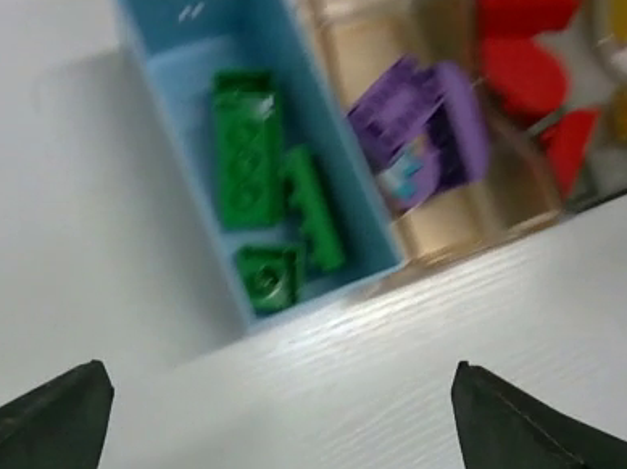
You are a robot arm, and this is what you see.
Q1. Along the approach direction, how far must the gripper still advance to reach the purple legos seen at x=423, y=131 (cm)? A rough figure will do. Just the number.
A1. 20

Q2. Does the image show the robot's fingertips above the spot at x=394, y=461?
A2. yes

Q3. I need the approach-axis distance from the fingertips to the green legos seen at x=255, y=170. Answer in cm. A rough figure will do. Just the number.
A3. 18

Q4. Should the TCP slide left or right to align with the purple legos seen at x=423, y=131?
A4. right

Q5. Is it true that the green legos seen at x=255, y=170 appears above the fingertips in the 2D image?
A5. yes

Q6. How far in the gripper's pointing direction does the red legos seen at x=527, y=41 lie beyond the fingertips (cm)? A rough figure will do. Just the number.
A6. 25

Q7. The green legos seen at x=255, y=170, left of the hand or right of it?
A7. left

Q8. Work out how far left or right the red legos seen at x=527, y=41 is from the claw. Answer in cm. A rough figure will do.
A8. right by 13

